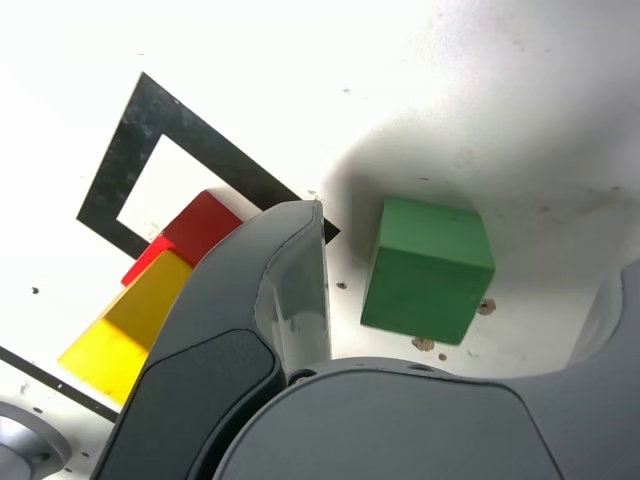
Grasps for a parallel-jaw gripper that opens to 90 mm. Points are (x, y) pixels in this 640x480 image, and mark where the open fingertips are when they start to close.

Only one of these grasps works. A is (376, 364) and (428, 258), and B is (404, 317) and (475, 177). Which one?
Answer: B

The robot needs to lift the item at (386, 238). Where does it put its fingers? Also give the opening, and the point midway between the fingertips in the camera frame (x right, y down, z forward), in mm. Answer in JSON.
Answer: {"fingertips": [[328, 276], [536, 228]], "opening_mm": 90, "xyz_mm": [45, 6, 168]}

